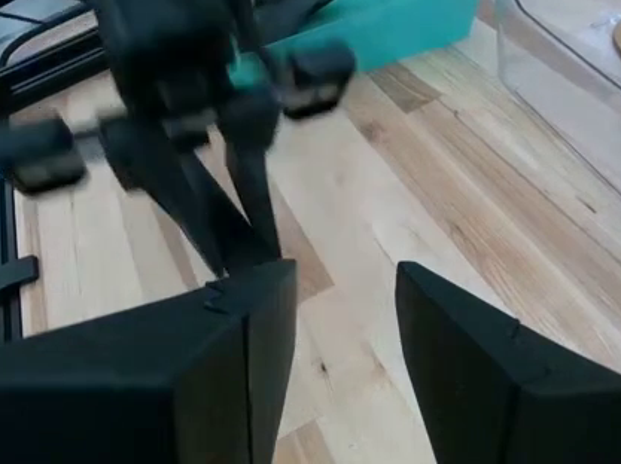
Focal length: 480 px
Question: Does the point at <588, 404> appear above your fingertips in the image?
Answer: No.

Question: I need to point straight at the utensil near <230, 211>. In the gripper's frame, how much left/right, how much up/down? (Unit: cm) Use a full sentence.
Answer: The sideways and vertical offset from the gripper's axis to the utensil near <230, 211> is 4.6 cm left and 3.2 cm down.

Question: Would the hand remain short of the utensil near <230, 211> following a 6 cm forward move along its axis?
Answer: Yes

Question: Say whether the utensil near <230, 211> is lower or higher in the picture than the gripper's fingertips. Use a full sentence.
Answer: The utensil near <230, 211> is higher in the picture.

